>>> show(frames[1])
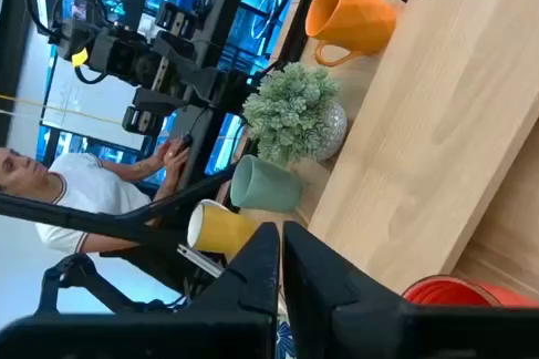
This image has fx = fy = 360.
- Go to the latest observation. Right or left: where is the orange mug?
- Right.
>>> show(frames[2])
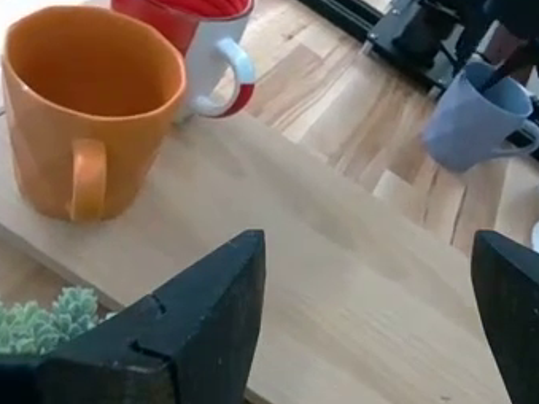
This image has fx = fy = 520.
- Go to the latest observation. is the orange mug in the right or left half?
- Left.
